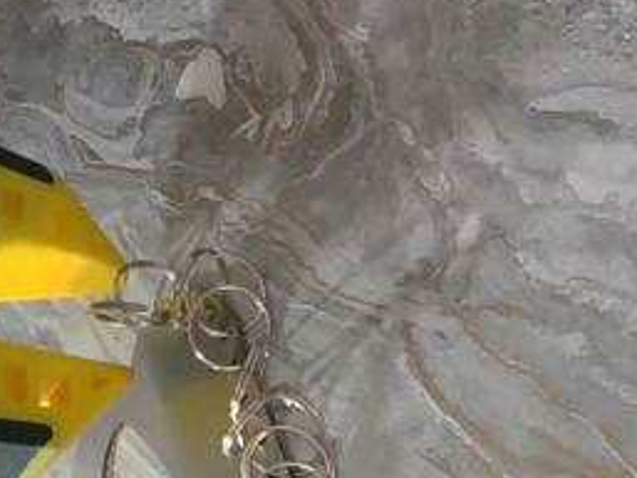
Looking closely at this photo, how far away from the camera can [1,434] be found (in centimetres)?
22.6

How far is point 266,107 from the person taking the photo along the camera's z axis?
274mm

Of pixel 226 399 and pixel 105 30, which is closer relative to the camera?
pixel 226 399

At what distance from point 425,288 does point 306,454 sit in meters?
0.052

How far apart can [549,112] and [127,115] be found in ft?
0.471

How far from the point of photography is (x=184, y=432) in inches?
10.62

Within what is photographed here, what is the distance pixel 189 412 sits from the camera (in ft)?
0.885

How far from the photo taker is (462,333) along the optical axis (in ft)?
0.743

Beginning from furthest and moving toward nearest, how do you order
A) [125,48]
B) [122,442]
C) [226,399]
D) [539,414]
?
1. [125,48]
2. [122,442]
3. [226,399]
4. [539,414]

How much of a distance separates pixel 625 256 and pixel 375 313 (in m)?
0.063

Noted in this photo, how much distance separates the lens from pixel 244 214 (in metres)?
0.272

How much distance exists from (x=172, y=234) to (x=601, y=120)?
131mm

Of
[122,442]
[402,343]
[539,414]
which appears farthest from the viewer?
[122,442]

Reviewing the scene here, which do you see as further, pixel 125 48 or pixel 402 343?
pixel 125 48

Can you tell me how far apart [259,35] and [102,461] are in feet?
0.436

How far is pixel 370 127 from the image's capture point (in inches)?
9.92

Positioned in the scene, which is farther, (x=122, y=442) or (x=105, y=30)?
(x=105, y=30)

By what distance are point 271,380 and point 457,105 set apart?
0.086 meters

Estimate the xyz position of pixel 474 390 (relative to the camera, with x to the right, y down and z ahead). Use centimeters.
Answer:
(3.5, 3.4, 22.2)

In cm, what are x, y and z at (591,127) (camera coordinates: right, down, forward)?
(6.1, -2.5, 21.6)

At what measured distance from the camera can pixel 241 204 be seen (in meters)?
0.274

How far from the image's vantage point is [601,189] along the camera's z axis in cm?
21.3

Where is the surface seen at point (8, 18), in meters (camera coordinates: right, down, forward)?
(-0.118, -0.084, 0.360)
